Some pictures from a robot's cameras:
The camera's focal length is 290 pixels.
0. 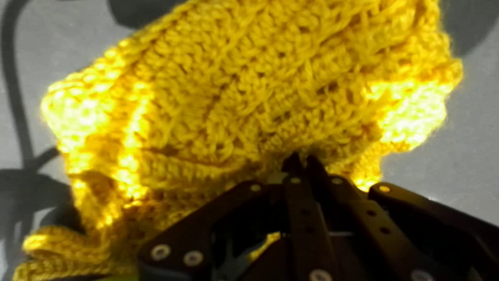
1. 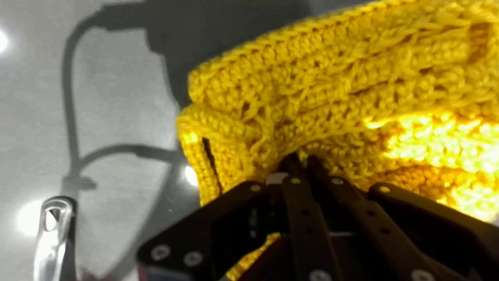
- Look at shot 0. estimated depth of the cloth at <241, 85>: 13.1 cm
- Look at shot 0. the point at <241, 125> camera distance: 14.0 cm
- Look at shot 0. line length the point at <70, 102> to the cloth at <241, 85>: 7.4 cm
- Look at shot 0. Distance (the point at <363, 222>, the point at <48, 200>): 16.0 cm
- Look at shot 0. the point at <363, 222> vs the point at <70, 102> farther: The point at <70, 102>
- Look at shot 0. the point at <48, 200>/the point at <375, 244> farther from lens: The point at <48, 200>
